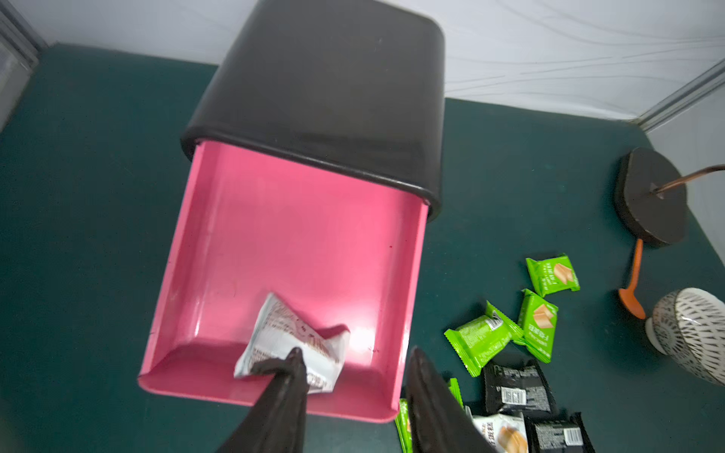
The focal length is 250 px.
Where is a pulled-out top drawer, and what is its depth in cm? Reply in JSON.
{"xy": [294, 234], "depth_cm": 20.6}
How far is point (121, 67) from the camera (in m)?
0.38
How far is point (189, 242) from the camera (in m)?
0.18
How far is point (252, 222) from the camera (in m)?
0.20
